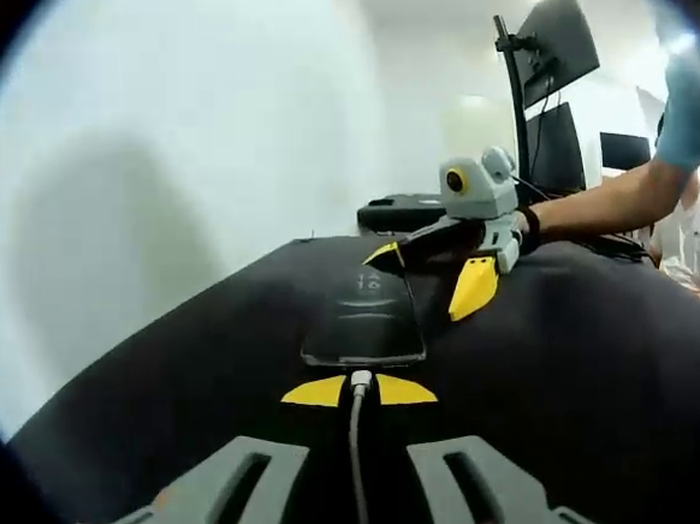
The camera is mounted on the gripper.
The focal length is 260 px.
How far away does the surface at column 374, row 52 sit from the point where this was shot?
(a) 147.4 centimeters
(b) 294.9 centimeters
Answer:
(a) 147.4 centimeters
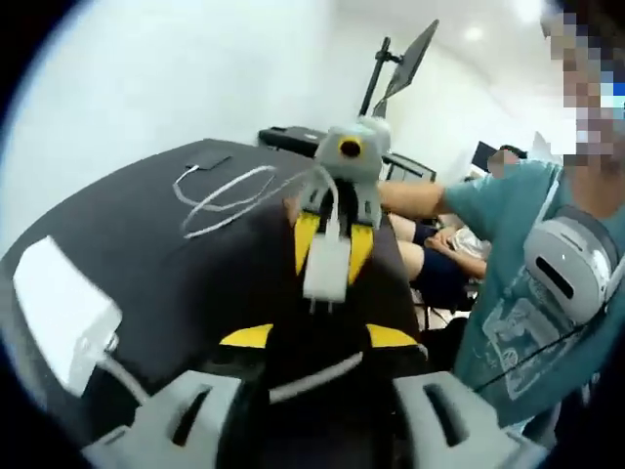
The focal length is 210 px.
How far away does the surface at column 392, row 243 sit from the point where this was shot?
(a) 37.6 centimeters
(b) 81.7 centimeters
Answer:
(a) 37.6 centimeters
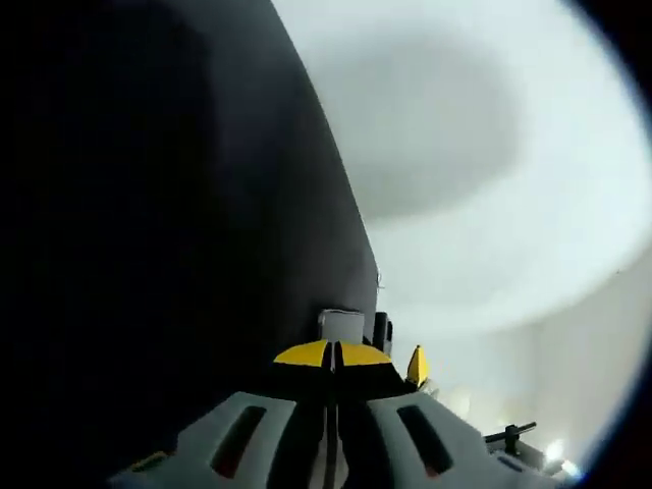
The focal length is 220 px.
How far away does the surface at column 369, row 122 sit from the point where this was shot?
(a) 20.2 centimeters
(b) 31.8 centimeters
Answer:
(a) 20.2 centimeters
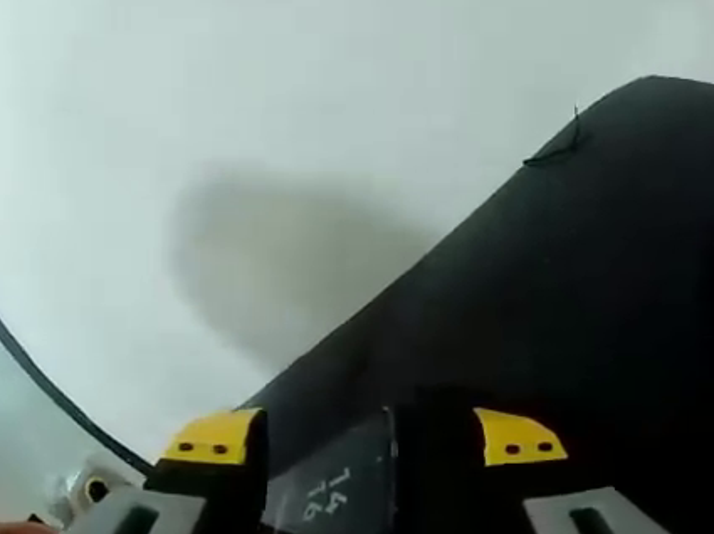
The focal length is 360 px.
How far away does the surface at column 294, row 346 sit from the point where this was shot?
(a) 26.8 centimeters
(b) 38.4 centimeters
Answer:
(b) 38.4 centimeters
